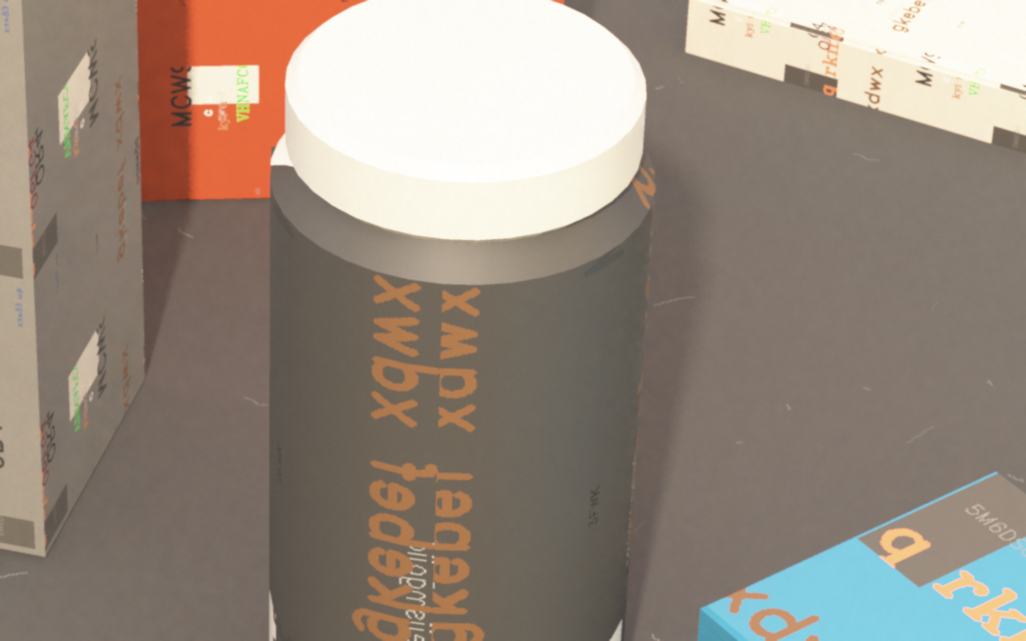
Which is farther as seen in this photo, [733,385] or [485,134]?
[733,385]

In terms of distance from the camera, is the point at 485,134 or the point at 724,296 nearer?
the point at 485,134

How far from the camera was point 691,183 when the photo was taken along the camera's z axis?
854 mm

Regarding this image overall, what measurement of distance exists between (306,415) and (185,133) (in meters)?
0.192

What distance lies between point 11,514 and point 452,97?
155 millimetres

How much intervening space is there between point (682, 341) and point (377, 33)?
18.0 centimetres

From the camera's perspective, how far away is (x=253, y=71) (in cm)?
82.3

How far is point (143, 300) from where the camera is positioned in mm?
775

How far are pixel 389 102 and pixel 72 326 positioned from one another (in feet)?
0.417

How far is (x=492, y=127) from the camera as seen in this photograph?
2.037 ft

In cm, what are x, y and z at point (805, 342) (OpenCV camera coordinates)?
(6.1, 0.5, 80.7)

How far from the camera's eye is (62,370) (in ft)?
2.392

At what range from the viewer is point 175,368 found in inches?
31.13

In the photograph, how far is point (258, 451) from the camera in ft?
2.524

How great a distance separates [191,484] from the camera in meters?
0.760

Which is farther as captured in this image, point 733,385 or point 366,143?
point 733,385

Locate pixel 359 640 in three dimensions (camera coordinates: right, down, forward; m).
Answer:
(-0.026, 0.055, 0.668)

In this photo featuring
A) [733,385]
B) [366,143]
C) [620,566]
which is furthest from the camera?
[733,385]

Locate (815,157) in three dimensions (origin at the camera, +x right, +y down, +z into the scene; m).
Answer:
(0.068, -0.036, 0.865)

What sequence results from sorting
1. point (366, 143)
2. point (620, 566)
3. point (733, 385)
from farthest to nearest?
point (733, 385), point (620, 566), point (366, 143)

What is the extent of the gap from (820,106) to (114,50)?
213 mm

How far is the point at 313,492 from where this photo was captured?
0.657 m

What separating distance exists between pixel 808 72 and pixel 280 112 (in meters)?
0.131
